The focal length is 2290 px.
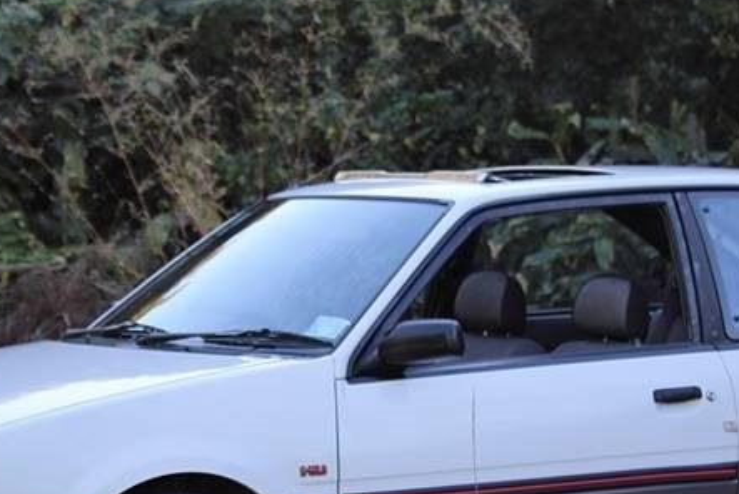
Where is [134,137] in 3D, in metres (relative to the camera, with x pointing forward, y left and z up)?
(15.68, 1.61, 0.75)

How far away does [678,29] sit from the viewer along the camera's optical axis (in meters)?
18.0

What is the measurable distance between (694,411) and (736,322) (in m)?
0.43

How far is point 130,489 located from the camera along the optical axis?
660 cm

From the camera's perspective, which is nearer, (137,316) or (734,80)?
(137,316)

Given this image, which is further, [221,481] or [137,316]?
[137,316]

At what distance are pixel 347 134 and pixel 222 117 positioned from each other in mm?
1827

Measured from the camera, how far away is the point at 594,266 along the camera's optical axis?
15.0 m

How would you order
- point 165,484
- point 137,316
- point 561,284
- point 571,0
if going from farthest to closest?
point 571,0
point 561,284
point 137,316
point 165,484

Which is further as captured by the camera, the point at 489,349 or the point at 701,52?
the point at 701,52

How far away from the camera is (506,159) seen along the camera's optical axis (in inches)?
711

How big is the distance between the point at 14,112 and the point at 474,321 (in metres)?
10.0

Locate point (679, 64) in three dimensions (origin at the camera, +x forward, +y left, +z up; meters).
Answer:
(18.18, -2.44, 1.44)

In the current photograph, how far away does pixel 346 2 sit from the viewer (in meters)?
19.4

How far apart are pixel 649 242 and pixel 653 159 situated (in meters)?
8.68

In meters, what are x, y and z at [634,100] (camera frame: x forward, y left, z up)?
(17.39, -2.00, 1.10)

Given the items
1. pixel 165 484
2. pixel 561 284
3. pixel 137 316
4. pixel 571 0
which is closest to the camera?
pixel 165 484

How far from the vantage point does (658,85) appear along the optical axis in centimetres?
1795

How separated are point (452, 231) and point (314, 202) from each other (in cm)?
79

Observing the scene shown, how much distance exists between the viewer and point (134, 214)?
15.9 metres

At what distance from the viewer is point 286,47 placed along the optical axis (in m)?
17.9

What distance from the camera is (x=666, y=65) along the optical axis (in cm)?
1795

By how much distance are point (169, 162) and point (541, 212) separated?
7.81 metres
